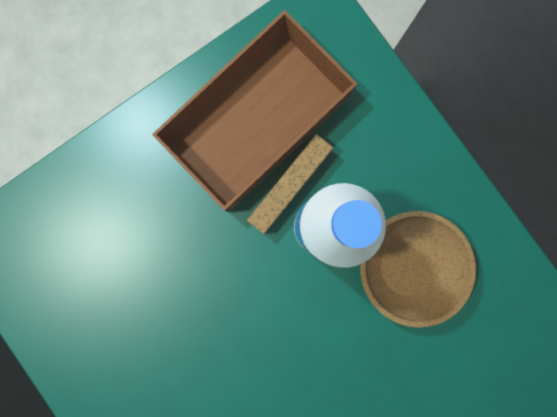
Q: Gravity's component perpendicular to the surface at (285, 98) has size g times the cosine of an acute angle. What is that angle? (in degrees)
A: 0
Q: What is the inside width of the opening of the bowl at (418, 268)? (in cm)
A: 10
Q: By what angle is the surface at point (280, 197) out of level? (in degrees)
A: 0
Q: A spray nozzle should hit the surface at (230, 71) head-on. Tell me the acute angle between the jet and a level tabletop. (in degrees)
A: 1
